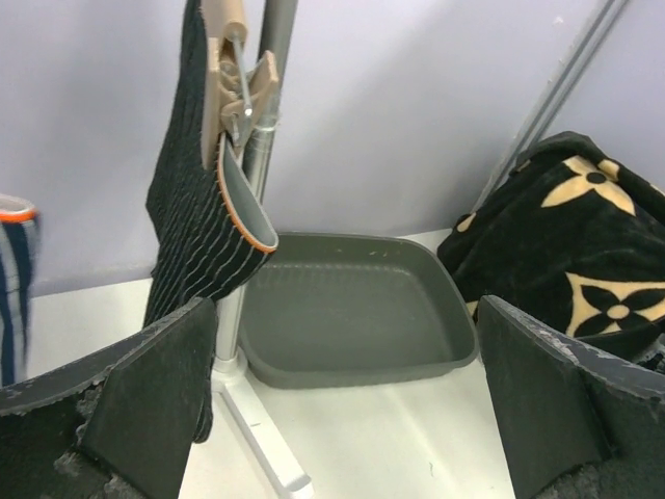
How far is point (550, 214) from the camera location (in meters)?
0.63

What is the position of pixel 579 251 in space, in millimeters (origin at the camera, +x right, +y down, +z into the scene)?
(334, 2, 589)

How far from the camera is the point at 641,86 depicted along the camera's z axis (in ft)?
2.18

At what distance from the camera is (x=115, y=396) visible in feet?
0.28

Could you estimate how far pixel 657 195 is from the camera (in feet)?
1.90

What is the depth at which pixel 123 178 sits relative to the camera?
1.749 feet

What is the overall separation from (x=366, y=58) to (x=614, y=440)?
57.6cm

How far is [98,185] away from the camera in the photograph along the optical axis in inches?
20.62

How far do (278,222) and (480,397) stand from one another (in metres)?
0.41

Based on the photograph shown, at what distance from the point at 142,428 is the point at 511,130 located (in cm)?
84.9

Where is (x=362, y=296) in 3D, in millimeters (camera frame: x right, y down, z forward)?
(49, 77, 735)

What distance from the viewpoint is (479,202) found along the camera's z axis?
0.93 meters

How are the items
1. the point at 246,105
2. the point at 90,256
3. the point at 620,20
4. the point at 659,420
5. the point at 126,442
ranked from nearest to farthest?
the point at 659,420 < the point at 126,442 < the point at 246,105 < the point at 90,256 < the point at 620,20

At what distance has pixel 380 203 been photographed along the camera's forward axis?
2.616 feet

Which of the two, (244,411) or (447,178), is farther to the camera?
(447,178)

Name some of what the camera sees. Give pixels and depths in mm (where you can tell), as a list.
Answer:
- dark grey tray [352, 301]: 721 mm
- hanger [230, 78]
- black pinstriped underwear [188, 213]: 228 mm

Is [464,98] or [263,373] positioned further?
[464,98]

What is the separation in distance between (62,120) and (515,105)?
0.68 meters
